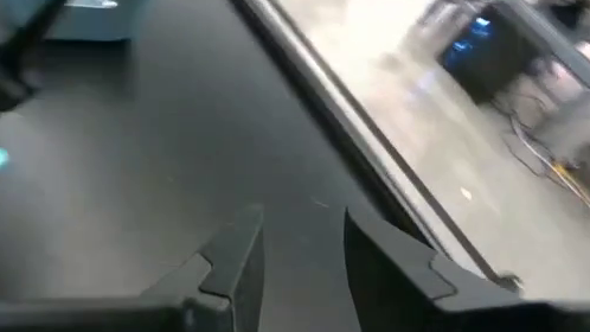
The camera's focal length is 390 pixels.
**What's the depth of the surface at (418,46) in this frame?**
292.5 cm

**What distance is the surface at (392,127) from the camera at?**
222.4 cm

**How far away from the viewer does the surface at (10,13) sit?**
34.3 cm

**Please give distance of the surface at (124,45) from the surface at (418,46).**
285.0 cm

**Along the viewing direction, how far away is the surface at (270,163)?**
41.4 cm

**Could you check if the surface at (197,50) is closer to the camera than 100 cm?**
yes

